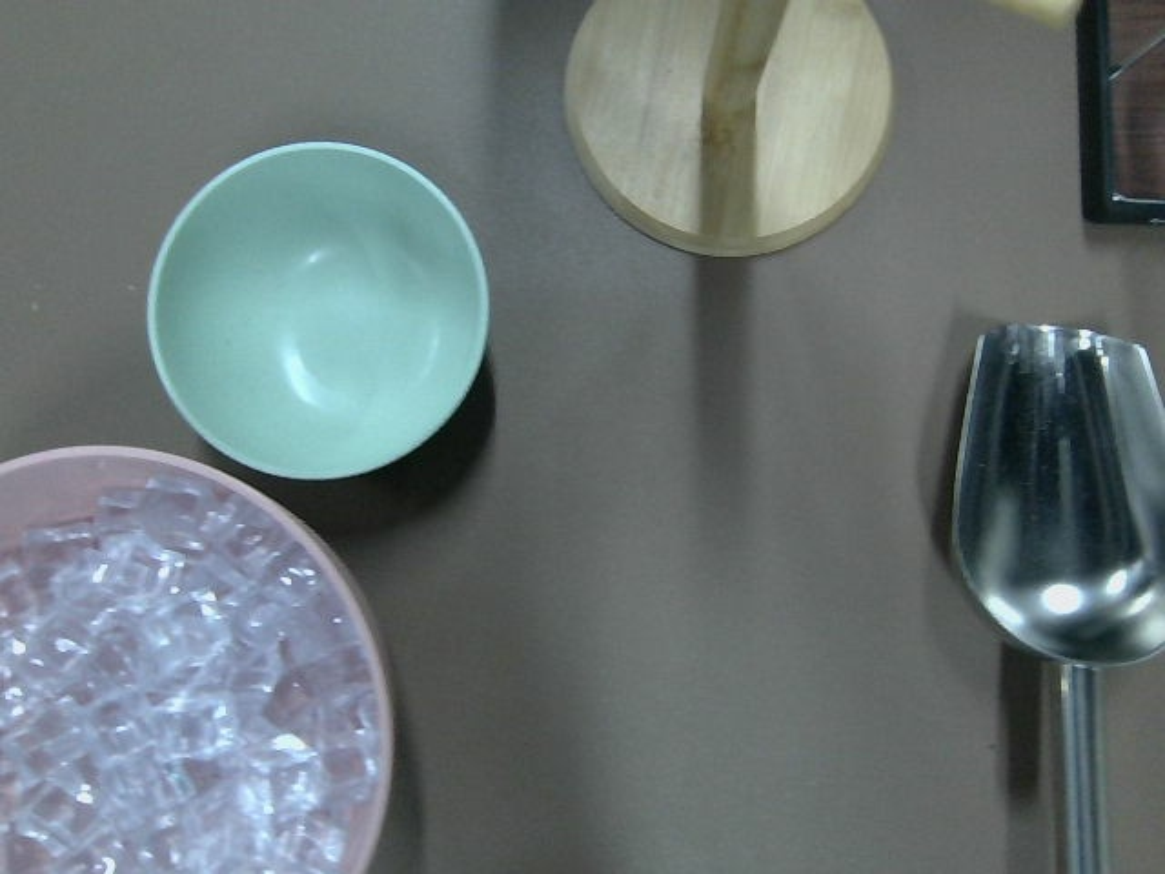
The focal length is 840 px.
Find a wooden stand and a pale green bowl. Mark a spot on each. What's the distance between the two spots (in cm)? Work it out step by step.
Wooden stand: at (727, 121), depth ~ 38.2 cm
Pale green bowl: at (319, 310), depth ~ 38.5 cm
Gap in the image plane ~ 20.5 cm
Depth gap = 38.5 - 38.2 = 0.3 cm
Straight-line distance = sqrt(gap in the image plane**2 + depth gap**2) = sqrt(20.5**2 + 0.3**2) = 20.5 cm
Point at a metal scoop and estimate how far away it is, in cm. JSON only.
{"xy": [1063, 501], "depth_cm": 35.1}
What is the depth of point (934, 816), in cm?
36.5
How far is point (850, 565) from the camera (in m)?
0.375
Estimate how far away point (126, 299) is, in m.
0.393
